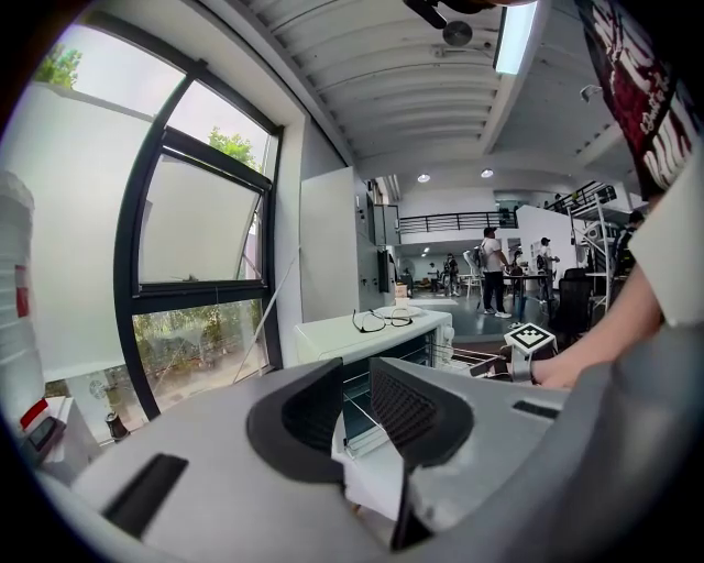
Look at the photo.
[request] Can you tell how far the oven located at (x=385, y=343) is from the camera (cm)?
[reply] 32.8
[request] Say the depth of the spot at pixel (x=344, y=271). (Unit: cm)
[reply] 99.7
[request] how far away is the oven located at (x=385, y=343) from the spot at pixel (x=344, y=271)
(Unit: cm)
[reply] 70.4
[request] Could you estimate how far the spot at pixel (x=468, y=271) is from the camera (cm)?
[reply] 497.2
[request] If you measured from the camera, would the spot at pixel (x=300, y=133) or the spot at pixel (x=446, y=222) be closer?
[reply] spot at pixel (x=300, y=133)
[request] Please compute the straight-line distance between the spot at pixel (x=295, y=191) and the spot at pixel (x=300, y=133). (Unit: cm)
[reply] 59.8
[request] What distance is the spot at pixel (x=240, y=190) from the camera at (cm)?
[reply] 99.5
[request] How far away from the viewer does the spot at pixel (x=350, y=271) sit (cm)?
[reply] 98.5
